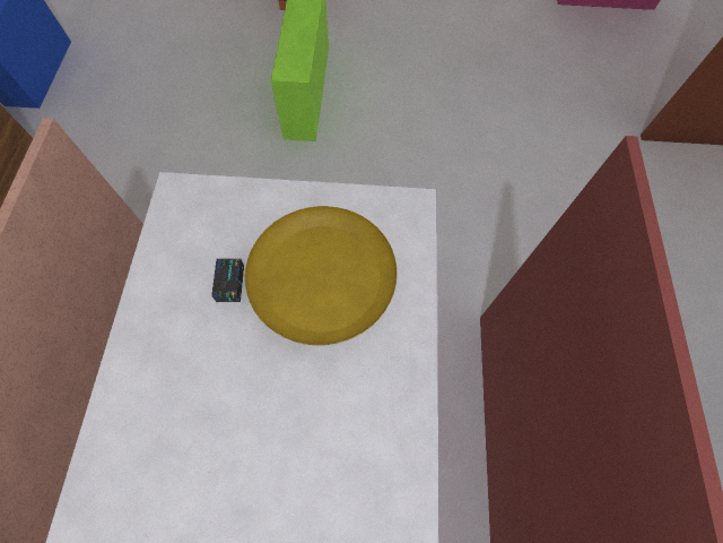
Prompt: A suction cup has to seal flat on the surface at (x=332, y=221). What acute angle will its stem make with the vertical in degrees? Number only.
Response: 26

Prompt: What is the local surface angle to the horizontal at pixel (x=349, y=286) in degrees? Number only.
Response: 0

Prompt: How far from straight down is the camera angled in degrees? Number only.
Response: 24

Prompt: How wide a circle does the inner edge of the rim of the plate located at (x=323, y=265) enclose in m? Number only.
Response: 0.274

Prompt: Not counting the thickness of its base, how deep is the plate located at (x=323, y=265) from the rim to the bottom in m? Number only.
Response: 0.025

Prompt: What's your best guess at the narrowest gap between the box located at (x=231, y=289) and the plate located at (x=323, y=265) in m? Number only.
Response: 0.010

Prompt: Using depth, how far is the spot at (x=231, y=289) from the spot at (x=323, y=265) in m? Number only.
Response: 0.173

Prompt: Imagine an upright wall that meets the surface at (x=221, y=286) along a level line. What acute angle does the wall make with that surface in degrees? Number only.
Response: 90

